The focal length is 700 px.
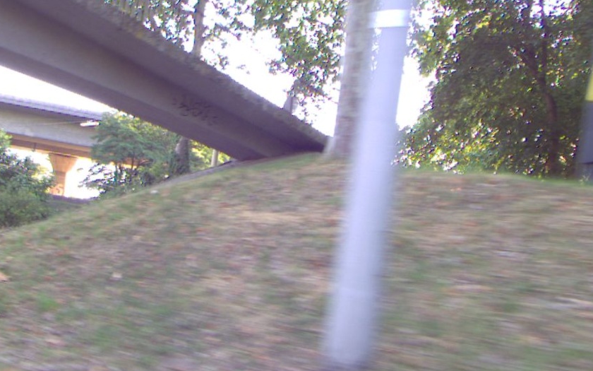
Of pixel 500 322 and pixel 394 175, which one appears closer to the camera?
pixel 394 175

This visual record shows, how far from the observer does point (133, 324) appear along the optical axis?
6.58 metres

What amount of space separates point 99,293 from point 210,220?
2265 millimetres

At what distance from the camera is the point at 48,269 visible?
8.93 meters

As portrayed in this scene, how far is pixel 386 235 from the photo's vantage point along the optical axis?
5.14 m

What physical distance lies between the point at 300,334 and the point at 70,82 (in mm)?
9734

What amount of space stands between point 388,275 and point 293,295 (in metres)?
1.08

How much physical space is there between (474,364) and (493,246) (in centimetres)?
227

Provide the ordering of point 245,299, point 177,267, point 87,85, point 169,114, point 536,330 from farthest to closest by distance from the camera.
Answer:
1. point 169,114
2. point 87,85
3. point 177,267
4. point 245,299
5. point 536,330

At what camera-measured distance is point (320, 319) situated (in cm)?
611

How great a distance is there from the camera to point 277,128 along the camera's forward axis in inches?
688

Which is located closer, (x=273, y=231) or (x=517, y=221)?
(x=517, y=221)

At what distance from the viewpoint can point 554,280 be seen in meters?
6.41

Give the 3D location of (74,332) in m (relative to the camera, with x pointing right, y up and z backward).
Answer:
(-2.21, -1.39, -6.66)

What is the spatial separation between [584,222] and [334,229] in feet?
8.66

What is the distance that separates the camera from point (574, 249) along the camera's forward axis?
698 cm

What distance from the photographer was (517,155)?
27.9m

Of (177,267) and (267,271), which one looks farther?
(177,267)

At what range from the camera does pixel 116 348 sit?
6063 millimetres

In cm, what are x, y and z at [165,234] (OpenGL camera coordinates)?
(-179, -64, -935)

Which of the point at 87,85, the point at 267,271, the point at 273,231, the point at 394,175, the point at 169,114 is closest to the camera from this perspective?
the point at 394,175

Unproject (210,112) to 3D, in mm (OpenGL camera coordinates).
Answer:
(-2063, 1643, -16501)

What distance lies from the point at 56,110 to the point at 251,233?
237ft
